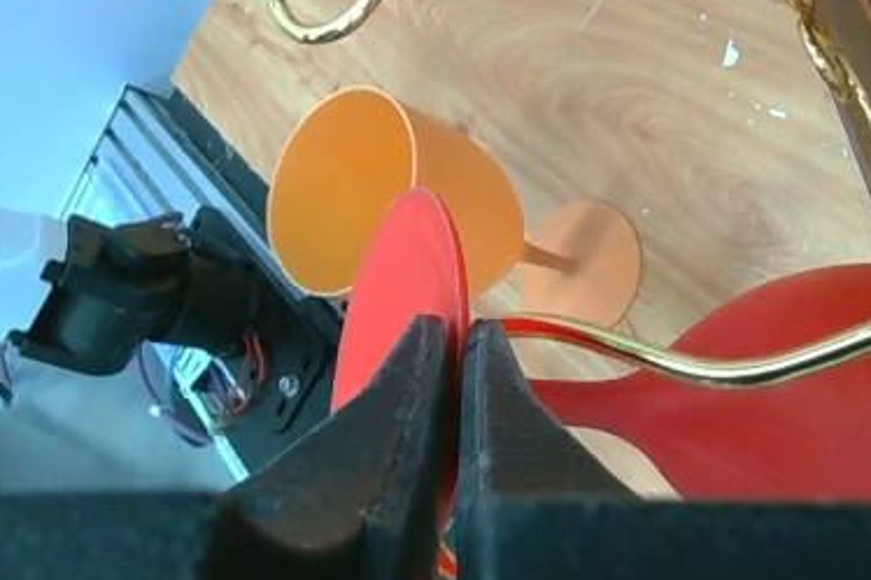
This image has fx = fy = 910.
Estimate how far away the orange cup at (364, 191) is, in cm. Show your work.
Real size ~ 10.0 cm
Edge pixels: (272, 195), (514, 187)
Apparent size = sqrt((514 - 272)**2 + (195 - 187)**2) = 242 px
Distance from the camera = focal length * real size / apparent size = 910 * 10.0 / 242 = 37.6 cm
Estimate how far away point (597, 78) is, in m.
0.491
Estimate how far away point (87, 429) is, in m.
0.749
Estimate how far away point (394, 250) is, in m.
0.173
